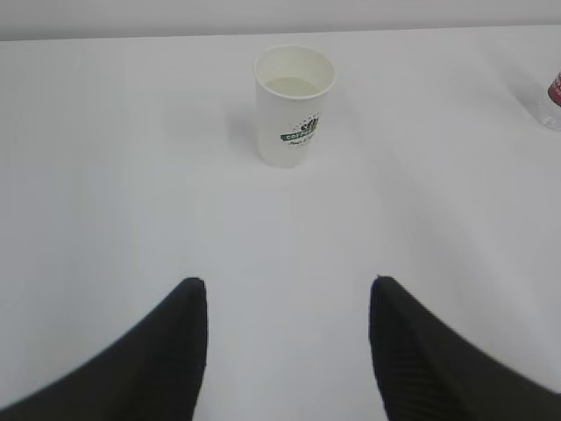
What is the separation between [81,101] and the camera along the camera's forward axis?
21.68 inches

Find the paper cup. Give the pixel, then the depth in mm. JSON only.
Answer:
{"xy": [294, 105], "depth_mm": 419}

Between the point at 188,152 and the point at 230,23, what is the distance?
0.953 ft

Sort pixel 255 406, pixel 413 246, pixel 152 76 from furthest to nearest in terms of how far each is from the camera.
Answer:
1. pixel 152 76
2. pixel 413 246
3. pixel 255 406

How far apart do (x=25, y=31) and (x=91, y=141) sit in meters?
0.281

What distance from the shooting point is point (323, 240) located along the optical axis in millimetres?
451

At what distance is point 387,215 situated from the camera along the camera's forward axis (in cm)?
48.0

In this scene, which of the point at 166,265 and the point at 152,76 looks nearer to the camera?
the point at 166,265

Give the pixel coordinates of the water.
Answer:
(294, 86)

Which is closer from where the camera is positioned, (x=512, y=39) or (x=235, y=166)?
(x=235, y=166)

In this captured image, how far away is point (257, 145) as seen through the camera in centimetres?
53.2

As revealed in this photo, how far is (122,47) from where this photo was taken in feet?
2.070

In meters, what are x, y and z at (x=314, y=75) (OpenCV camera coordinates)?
(0.037, -0.134, 0.480)

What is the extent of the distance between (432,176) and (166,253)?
322 millimetres

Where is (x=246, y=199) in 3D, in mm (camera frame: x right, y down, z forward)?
(-37, 4, 477)

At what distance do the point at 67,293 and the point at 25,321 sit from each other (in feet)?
0.122

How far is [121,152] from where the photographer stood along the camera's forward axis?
0.503m

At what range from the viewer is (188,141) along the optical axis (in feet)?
1.725

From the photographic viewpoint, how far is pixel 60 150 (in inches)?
19.44
